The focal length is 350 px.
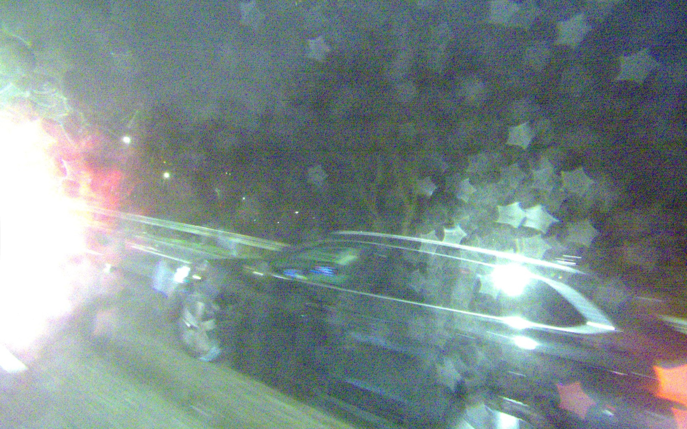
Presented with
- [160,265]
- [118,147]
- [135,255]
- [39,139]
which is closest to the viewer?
[39,139]

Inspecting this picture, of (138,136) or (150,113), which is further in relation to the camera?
(150,113)

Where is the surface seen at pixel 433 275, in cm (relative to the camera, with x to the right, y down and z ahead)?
(61, 34, 244)

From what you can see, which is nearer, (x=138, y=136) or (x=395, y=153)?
(x=395, y=153)

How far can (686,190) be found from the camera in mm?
11189

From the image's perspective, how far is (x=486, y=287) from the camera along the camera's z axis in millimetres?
2421

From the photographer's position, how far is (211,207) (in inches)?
745

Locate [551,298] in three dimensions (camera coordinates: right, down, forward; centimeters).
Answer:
(140, 48, 239)

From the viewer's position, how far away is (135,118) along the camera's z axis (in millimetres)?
37580

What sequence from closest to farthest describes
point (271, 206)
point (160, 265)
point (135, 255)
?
point (160, 265)
point (135, 255)
point (271, 206)

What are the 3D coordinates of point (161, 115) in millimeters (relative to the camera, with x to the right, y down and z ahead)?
(-16685, -9511, 32057)

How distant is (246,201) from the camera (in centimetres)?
1917

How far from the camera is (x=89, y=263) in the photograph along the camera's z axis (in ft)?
24.5

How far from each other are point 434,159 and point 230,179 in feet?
38.8

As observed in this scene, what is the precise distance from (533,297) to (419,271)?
768 millimetres

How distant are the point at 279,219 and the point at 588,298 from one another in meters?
14.9

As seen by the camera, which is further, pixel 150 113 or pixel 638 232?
pixel 150 113

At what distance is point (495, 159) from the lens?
471 inches

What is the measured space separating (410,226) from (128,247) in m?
9.28

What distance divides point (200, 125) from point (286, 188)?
684 inches

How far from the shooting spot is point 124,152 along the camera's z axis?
30528 mm

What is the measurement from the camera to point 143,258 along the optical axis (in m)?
9.19

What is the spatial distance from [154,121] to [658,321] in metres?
34.5
